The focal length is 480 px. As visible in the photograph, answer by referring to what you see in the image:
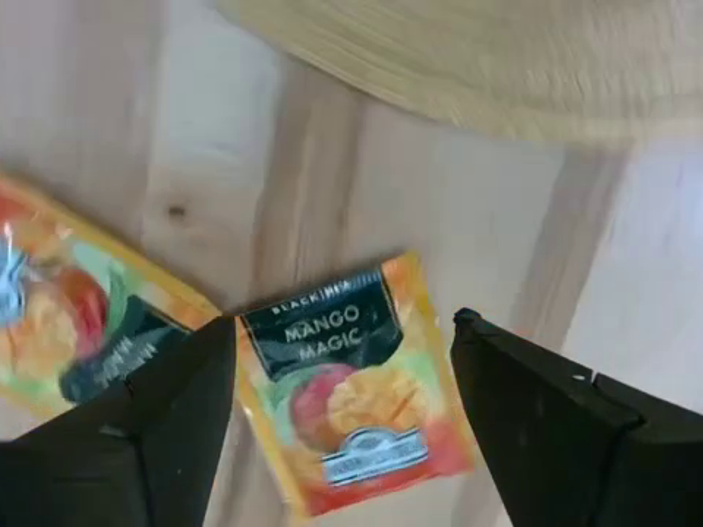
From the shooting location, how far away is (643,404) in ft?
0.226

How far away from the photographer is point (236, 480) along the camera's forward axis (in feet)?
0.515

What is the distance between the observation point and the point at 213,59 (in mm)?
120

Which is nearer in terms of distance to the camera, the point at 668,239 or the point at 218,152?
the point at 218,152

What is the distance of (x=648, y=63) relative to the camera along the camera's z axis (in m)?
0.131

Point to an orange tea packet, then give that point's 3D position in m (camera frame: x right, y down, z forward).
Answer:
(352,384), at (0.000, 0.037, 0.147)

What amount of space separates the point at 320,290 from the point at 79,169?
75 mm

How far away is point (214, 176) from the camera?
12.9cm

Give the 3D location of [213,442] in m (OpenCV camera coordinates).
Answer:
(-0.026, 0.033, 0.087)

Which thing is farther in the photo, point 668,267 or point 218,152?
point 668,267

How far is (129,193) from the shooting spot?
0.127 meters

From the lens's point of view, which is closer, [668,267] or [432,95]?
[432,95]

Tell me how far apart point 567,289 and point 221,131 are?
4.36 inches

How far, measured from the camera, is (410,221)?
13.8 cm

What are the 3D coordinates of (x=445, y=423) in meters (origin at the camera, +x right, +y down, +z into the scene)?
(0.029, 0.051, 0.154)

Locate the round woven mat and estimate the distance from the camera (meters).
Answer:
(530, 66), 0.128 meters

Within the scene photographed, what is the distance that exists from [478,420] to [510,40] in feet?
0.308

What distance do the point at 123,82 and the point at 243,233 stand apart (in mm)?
51

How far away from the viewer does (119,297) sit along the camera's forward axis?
132mm
